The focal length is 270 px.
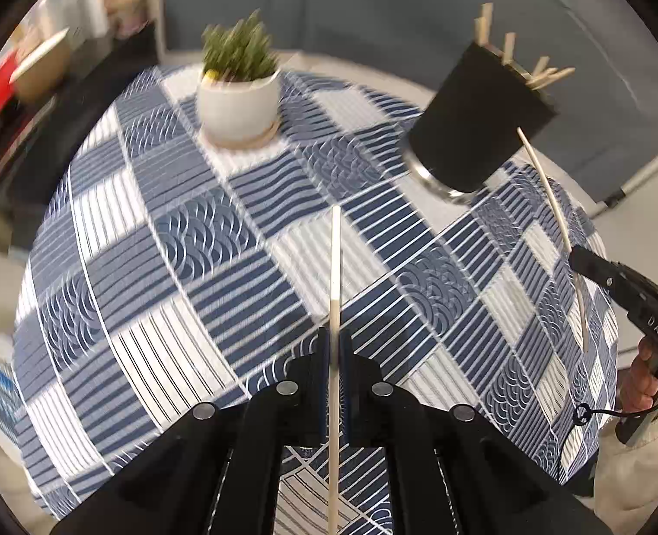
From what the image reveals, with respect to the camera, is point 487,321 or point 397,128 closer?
point 487,321

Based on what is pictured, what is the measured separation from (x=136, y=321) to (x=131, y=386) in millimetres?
50

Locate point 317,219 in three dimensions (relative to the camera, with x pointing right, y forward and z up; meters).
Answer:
(-0.010, 0.220, 0.040)

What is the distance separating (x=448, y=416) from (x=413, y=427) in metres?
0.012

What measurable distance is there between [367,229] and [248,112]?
14.4 cm

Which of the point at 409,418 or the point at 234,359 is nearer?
the point at 409,418

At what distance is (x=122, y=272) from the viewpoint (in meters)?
0.164

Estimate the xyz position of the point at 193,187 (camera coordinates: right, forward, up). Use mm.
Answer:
(-117, 203, 70)

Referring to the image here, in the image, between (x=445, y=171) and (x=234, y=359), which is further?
(x=445, y=171)

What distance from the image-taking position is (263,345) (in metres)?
0.176

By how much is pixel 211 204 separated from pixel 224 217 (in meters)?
0.018

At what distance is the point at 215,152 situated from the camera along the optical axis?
219 mm

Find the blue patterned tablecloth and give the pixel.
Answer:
[194, 249]

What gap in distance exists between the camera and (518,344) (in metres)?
0.232

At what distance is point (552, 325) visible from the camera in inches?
10.21

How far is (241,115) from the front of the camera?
187mm

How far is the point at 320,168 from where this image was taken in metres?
0.240

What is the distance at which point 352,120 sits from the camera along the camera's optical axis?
10.91 inches
